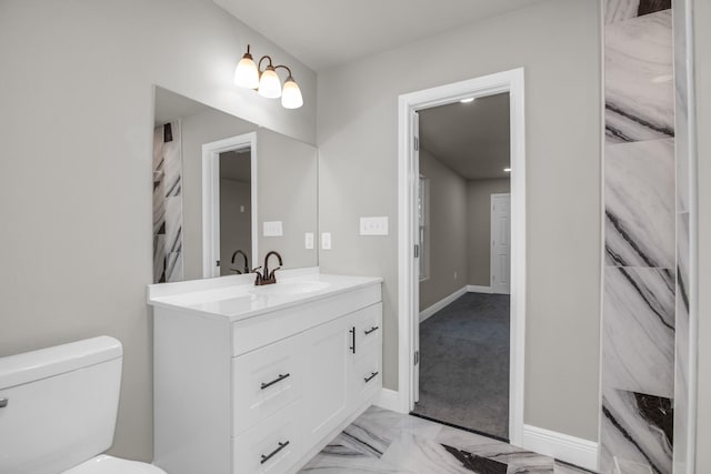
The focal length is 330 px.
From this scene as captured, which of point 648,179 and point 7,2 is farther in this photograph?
point 648,179

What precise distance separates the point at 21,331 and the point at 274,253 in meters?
1.24

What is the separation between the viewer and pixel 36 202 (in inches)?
46.4

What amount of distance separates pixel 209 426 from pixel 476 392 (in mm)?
1924

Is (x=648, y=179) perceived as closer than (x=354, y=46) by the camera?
Yes

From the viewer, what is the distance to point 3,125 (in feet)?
3.62

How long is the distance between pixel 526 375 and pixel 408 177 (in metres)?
1.35

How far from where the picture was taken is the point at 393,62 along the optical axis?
7.37 feet

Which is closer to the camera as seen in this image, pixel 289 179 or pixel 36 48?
pixel 36 48

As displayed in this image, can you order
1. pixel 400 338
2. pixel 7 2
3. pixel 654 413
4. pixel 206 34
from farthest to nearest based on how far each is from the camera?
pixel 400 338 > pixel 206 34 > pixel 654 413 > pixel 7 2

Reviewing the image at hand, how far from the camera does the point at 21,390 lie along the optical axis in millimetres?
962

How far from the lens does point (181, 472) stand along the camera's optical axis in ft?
4.61

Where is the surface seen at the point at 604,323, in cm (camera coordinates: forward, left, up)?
(158, -119, -41)

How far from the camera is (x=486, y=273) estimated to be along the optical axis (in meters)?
6.99

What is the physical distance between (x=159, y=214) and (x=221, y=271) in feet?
1.50

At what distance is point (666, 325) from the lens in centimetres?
145

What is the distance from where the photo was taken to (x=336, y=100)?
8.13 feet

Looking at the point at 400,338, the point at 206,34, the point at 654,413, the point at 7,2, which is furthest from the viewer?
the point at 400,338

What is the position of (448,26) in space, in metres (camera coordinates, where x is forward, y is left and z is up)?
(2.01, -0.56, 1.28)

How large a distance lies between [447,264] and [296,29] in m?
4.66

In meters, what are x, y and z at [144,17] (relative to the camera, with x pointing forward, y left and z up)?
(1.50, 0.95, 0.99)

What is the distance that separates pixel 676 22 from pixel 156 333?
7.89 feet

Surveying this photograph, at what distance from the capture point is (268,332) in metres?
1.40
